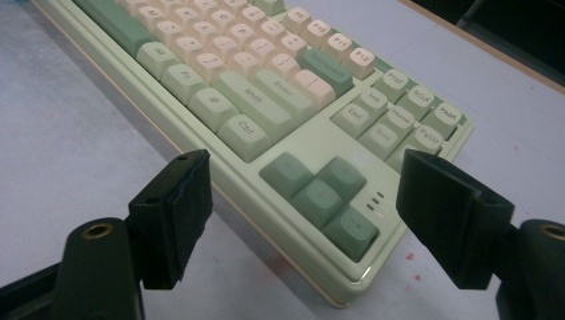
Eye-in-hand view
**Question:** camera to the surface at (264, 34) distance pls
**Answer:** About 7.6 inches.

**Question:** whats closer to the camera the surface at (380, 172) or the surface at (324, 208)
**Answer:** The surface at (324, 208).

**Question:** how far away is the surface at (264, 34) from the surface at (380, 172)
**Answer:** About 4.6 inches.

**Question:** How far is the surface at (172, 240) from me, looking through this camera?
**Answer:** About 2.7 inches.

